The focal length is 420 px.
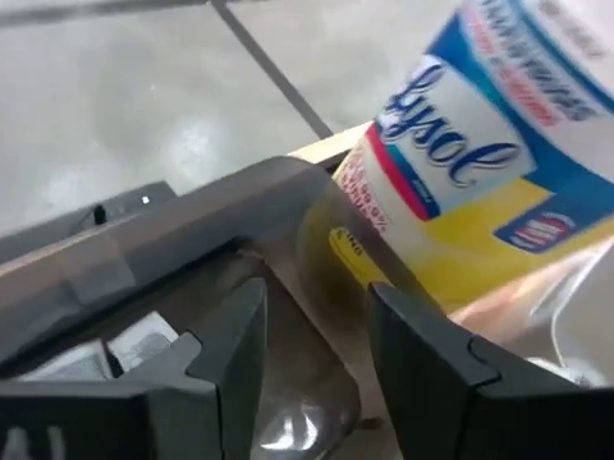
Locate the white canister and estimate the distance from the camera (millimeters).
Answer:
[488, 152], 141 millimeters

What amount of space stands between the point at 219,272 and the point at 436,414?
0.584 ft

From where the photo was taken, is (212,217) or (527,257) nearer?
(527,257)

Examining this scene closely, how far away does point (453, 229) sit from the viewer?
16.5cm

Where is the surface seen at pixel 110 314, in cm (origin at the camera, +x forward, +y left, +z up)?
(19.6, 9.6, -4.1)

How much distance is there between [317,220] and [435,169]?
0.244 ft

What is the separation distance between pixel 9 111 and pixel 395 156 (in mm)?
546

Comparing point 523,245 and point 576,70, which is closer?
point 576,70

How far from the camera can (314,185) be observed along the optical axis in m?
0.20

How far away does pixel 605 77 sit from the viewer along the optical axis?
112 millimetres

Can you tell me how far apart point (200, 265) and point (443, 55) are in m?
0.16

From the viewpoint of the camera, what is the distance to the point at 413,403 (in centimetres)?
7.9

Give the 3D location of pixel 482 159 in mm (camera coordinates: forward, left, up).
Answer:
(143, -59, 24)

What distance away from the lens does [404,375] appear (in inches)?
3.25

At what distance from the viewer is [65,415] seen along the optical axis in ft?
0.11

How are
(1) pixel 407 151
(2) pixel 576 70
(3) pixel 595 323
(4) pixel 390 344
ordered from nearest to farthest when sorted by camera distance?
(4) pixel 390 344
(2) pixel 576 70
(1) pixel 407 151
(3) pixel 595 323

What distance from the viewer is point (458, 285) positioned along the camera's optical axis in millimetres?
189

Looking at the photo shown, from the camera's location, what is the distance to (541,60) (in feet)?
0.39
